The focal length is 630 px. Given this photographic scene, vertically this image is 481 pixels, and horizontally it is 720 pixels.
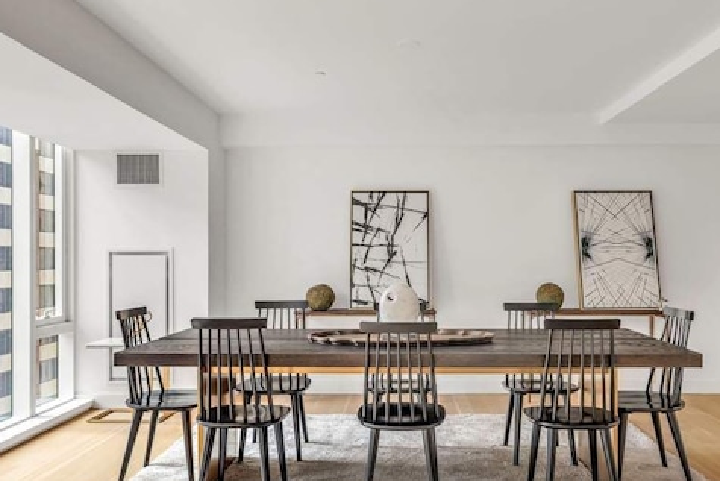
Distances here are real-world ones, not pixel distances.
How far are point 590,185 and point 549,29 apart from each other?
2.59 meters

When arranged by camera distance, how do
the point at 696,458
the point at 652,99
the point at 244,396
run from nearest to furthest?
the point at 244,396 < the point at 696,458 < the point at 652,99

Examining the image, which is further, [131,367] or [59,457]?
[59,457]

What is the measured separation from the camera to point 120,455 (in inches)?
160

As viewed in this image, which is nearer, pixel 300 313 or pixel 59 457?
pixel 59 457

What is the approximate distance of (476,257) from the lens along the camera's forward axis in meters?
6.00

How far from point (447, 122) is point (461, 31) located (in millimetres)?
2236

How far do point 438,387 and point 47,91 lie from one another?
3.97 metres

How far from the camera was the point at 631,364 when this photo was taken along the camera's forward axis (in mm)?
2997

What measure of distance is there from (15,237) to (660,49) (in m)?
4.74

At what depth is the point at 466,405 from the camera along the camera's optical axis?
5319 millimetres

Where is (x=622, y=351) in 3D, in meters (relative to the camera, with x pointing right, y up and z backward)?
(1.32, -0.56, -3.08)

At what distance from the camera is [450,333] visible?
3920mm

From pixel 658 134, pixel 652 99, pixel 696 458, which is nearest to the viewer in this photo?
pixel 696 458

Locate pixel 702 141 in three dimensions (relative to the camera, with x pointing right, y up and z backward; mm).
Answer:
(3230, 929, -5794)

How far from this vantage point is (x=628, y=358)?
2988 mm

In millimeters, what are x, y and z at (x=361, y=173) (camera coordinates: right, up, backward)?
(21, 639, -6115)

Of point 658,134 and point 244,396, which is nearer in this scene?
point 244,396

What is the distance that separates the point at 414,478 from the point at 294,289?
117 inches

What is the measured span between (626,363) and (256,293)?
388 cm

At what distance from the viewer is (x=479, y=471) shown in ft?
11.5

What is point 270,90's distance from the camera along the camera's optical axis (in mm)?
5225

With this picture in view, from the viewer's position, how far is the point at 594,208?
590cm
